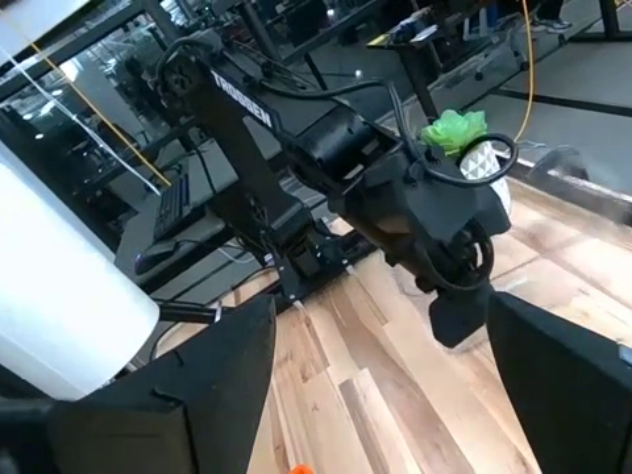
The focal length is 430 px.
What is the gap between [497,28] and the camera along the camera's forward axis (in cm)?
338.6

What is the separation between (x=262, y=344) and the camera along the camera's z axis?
3.64 inches

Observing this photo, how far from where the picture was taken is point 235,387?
7.8cm

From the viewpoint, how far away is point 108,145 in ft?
11.694

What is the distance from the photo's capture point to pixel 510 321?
9.1 cm

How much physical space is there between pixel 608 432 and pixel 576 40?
4184 millimetres

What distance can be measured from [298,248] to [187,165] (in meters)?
0.922

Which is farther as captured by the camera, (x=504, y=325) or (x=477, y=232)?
(x=477, y=232)

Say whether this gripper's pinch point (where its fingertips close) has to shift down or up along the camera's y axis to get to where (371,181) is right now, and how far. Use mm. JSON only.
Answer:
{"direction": "up", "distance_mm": 64}

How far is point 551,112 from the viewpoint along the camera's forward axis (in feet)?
8.716

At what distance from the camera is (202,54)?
0.451 m

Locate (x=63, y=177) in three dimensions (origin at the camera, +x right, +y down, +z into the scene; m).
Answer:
(-2.070, -0.494, 3.658)

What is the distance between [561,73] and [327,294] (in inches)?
124.78

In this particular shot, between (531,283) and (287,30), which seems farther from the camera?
(287,30)

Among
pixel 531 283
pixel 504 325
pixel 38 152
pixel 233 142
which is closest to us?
pixel 504 325

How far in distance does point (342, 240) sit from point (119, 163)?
3.323m

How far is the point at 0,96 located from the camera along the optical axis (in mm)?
3271

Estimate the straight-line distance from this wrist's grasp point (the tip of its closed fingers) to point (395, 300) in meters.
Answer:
0.536

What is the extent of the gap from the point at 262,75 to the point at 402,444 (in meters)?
0.403

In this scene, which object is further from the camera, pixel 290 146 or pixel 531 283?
pixel 531 283

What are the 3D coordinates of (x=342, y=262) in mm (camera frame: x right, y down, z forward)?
(49, 45, 749)

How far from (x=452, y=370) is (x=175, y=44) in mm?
476

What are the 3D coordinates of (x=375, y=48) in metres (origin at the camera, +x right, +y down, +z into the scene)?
(0.397, -1.238, 2.779)

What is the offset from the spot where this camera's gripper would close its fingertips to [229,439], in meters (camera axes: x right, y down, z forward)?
(-0.033, 0.017, -0.032)

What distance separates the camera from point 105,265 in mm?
550

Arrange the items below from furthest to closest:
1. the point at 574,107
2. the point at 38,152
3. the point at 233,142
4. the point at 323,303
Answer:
the point at 38,152 → the point at 574,107 → the point at 323,303 → the point at 233,142

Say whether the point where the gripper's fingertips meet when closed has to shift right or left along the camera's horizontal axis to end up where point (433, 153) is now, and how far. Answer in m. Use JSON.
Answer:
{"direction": "right", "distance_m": 0.078}
